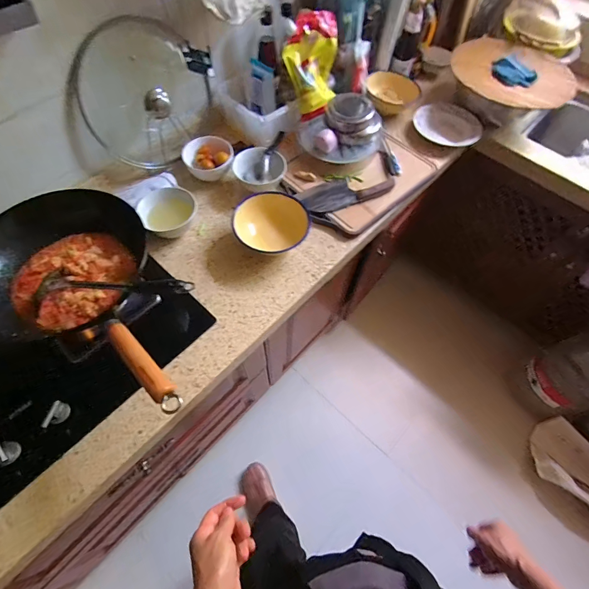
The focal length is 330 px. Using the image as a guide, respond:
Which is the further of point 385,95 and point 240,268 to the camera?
point 385,95

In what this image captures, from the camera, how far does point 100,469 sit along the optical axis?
567mm

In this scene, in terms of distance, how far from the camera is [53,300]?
23.95 inches

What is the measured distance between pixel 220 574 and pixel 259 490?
0.851 meters

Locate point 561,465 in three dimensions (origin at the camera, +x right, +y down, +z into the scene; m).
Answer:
(0.999, 0.637, 1.244)

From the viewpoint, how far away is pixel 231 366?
66.9 cm

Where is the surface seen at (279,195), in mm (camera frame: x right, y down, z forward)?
(-34, -228, 765)

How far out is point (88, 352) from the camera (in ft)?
2.238

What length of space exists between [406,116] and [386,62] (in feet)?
0.569

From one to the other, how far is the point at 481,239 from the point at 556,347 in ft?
1.599

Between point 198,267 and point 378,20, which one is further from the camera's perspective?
point 378,20

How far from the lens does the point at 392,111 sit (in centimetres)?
101.2

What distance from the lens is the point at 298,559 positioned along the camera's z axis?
76.5cm

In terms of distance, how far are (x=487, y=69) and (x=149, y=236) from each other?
1.029 m

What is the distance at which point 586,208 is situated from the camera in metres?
0.915

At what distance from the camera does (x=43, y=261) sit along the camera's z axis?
64.3 cm

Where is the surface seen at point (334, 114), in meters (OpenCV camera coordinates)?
(0.104, -0.464, 0.860)

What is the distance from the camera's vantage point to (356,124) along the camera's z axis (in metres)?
0.853

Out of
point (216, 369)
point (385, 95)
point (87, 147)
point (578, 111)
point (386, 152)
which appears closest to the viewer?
point (216, 369)

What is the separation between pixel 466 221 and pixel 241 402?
106.2cm

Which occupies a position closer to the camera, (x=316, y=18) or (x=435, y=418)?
(x=316, y=18)

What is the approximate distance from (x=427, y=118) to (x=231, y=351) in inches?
35.19

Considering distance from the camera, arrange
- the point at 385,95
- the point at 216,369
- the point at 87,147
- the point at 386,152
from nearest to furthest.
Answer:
the point at 216,369 → the point at 87,147 → the point at 386,152 → the point at 385,95
